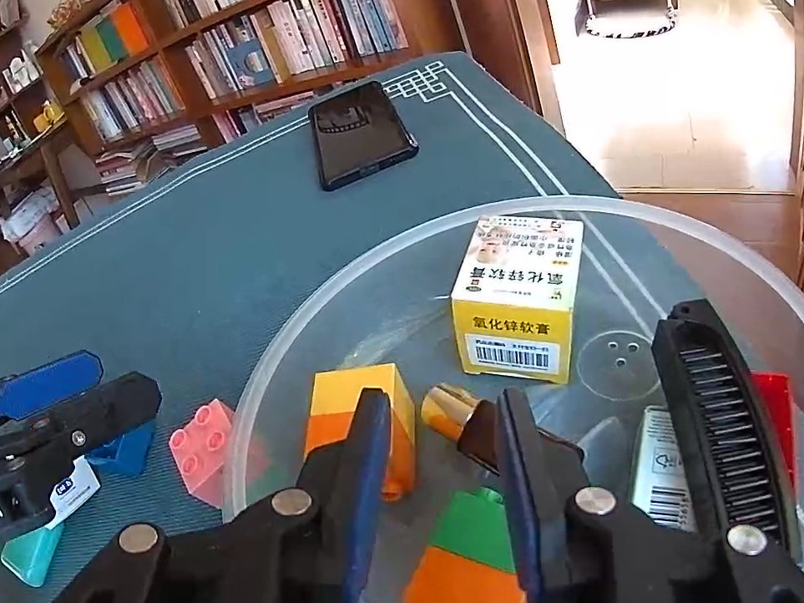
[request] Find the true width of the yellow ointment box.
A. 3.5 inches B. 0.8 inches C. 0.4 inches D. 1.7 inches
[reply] D
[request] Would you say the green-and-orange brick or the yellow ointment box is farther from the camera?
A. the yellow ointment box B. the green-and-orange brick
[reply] A
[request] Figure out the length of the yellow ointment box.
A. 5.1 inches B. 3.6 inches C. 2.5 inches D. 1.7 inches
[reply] C
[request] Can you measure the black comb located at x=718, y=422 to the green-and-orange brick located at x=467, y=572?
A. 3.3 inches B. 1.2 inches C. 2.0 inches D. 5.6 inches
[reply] A
